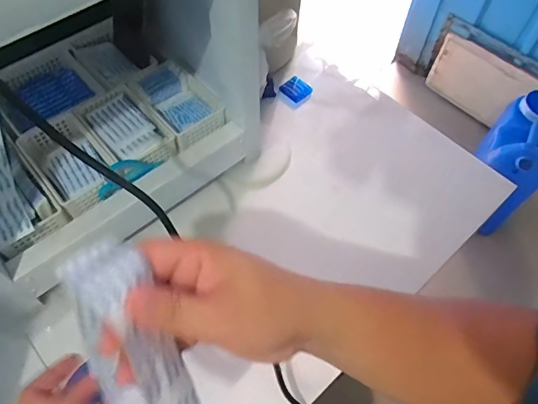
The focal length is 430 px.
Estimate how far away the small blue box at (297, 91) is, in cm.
68.0
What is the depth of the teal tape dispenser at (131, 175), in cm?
50.4
